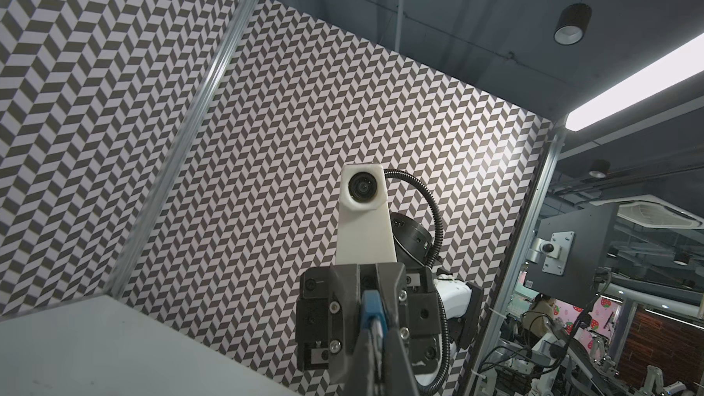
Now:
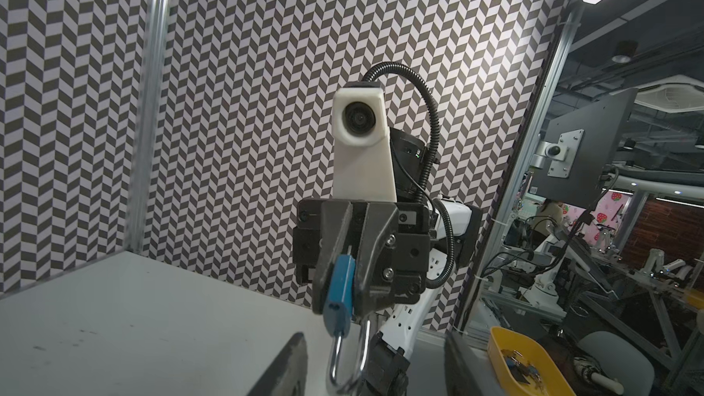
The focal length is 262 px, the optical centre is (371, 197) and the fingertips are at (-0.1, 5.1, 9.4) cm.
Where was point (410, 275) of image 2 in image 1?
[423, 338]
